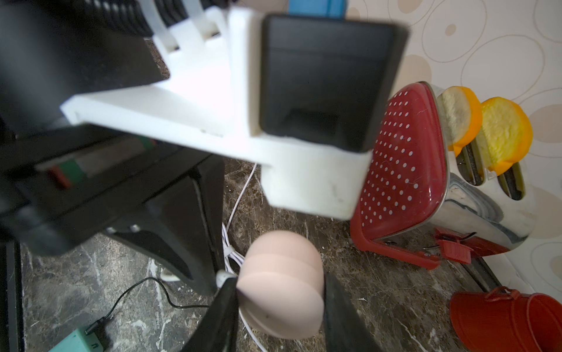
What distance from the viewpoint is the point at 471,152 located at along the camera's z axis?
263mm

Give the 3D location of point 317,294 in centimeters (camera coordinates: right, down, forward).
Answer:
(1.5, 4.6, 8.0)

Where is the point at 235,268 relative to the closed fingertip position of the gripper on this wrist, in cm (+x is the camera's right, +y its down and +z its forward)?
(-7.5, 9.4, 23.1)

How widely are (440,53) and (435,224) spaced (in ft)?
1.164

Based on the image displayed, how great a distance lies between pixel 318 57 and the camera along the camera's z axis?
0.137 ft

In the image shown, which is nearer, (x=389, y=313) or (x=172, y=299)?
(x=172, y=299)

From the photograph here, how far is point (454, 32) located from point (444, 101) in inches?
7.67

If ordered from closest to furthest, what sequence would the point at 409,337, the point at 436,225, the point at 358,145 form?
1. the point at 358,145
2. the point at 436,225
3. the point at 409,337

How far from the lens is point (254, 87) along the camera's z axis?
47 mm

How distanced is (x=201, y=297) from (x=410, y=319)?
1.183 ft

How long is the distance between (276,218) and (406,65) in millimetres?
453

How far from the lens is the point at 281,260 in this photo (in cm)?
8.4

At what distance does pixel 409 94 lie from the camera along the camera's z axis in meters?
0.328

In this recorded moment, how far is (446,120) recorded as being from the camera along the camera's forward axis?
10.95 inches

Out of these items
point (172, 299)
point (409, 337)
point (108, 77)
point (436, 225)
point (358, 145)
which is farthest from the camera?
point (409, 337)

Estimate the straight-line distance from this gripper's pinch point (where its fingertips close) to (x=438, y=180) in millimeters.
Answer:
249

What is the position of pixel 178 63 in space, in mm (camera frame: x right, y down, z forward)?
(-34, -34, 65)

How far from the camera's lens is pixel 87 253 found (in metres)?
0.295

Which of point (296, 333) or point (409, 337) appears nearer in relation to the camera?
point (296, 333)

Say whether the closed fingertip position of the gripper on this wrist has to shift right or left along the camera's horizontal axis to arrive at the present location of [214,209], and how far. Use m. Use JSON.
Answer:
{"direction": "left", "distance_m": 0.036}

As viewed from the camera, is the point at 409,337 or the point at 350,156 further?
the point at 409,337

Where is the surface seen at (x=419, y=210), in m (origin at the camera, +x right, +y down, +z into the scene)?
(0.180, 0.043, 0.254)

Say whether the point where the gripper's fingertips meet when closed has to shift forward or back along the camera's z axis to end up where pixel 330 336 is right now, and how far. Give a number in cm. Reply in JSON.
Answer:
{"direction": "back", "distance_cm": 1.8}

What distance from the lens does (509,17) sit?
12.40 inches

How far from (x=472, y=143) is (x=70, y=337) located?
56.6 cm

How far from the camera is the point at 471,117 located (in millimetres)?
242

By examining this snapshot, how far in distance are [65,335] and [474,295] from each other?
2.075 ft
